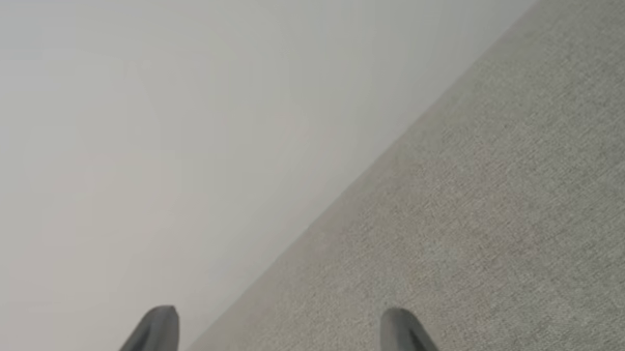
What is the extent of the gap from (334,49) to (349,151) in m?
0.117

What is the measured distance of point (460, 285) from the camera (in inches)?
9.37

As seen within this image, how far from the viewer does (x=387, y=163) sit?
1.294 ft

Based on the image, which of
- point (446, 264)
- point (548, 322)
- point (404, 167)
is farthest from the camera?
point (404, 167)

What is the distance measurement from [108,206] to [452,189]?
1.531 feet

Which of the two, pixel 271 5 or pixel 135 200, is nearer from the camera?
pixel 271 5

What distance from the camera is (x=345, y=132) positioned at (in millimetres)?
596

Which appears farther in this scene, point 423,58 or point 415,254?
point 423,58

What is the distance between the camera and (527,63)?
320mm

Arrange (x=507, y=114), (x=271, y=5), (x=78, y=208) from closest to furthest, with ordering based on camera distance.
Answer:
(x=507, y=114) < (x=271, y=5) < (x=78, y=208)

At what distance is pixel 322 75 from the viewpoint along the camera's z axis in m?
0.567

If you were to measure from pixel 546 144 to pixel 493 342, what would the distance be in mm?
102

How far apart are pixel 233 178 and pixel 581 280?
462mm

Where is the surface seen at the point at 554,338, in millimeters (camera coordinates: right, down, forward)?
(87, 59, 188)

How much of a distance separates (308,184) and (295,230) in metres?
0.066

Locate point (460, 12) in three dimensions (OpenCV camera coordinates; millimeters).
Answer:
(146, -160, 546)

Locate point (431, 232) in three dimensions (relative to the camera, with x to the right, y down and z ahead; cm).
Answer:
(6.3, 3.1, 28.0)

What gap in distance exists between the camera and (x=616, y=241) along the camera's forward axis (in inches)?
7.66

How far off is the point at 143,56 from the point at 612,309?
0.492 m

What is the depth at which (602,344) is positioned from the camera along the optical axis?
0.174 meters

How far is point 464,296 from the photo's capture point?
0.758 feet

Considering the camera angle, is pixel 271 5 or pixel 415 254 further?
pixel 271 5

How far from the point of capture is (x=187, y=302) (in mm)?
688
